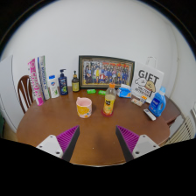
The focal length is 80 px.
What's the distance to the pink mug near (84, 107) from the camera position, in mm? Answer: 419
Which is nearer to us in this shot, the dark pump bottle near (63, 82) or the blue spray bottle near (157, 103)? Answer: blue spray bottle
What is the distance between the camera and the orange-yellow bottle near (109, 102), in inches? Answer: 17.5
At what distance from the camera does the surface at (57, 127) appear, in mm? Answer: 381
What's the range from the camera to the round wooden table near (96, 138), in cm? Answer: 35.3
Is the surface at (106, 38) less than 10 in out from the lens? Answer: No.
